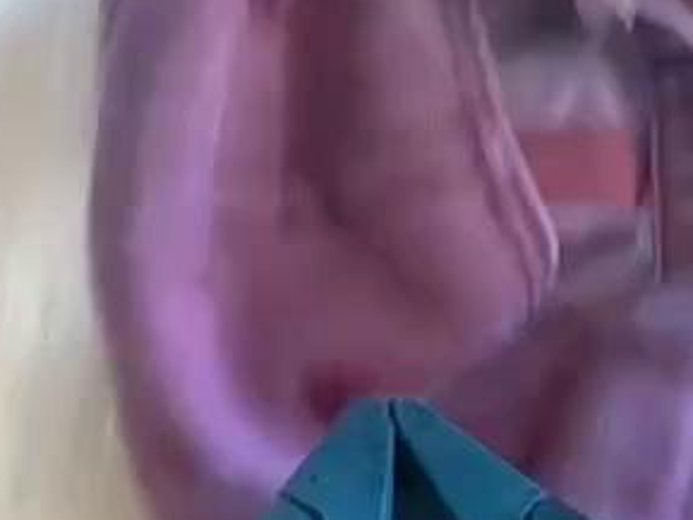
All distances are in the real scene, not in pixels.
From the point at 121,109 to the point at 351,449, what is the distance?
0.267 feet

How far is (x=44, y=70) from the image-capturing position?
136 millimetres

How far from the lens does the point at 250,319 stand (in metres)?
0.138

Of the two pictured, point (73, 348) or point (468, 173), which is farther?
point (468, 173)

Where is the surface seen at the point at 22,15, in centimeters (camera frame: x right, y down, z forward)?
(-5.7, -4.3, 13.7)

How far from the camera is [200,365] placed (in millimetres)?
133

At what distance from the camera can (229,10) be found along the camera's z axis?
0.471ft

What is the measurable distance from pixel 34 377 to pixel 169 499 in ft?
0.099

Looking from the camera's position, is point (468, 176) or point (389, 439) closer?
point (389, 439)

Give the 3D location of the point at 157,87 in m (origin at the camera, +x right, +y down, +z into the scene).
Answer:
(-0.034, -0.030, 0.138)

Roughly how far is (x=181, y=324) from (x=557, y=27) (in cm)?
9.5

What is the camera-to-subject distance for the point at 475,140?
151 millimetres

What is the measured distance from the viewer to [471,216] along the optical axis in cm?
14.7

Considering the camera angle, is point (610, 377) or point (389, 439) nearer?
point (389, 439)

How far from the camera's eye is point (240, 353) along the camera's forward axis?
5.37 inches

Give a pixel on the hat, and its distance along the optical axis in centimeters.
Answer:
(502,293), 14.6 centimeters

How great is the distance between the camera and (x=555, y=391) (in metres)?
0.143

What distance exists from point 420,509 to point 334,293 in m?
0.066
